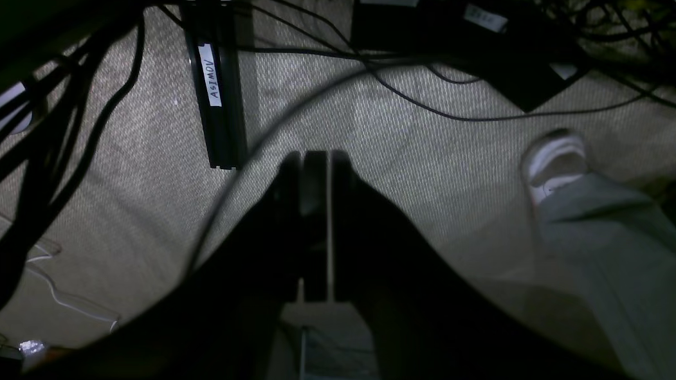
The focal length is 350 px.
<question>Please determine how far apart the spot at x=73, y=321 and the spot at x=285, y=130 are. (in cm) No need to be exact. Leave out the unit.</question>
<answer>109</answer>
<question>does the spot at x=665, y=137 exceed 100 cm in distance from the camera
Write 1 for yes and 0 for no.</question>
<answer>0</answer>
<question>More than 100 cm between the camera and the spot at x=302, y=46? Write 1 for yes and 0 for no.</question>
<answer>0</answer>
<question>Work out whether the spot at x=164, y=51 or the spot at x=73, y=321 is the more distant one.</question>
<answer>spot at x=73, y=321</answer>
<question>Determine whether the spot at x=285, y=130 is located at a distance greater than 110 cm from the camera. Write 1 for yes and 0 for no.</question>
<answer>0</answer>
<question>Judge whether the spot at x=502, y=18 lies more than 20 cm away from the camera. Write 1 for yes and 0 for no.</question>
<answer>1</answer>
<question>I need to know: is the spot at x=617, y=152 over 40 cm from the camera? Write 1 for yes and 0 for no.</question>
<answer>1</answer>
